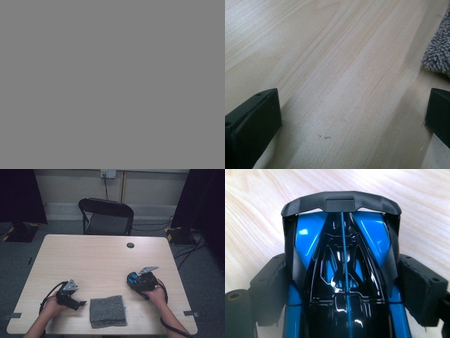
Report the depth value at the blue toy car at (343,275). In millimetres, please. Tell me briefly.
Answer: The depth of the blue toy car at (343,275) is 75 millimeters.
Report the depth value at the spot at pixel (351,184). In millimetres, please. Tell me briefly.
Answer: The depth of the spot at pixel (351,184) is 159 millimeters.
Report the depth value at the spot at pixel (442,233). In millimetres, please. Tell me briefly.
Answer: The depth of the spot at pixel (442,233) is 133 millimeters.
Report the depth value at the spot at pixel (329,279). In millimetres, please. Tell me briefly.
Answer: The depth of the spot at pixel (329,279) is 74 millimeters.
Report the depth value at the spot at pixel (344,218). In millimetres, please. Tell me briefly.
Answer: The depth of the spot at pixel (344,218) is 81 millimeters.
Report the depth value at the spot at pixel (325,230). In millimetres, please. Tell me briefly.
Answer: The depth of the spot at pixel (325,230) is 80 millimeters.
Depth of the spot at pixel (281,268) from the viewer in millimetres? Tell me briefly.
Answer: In this image, the depth of the spot at pixel (281,268) is roughly 75 millimeters.
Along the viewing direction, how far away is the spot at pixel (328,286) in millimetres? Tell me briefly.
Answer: The z-distance from the camera to the spot at pixel (328,286) is 73 millimeters.
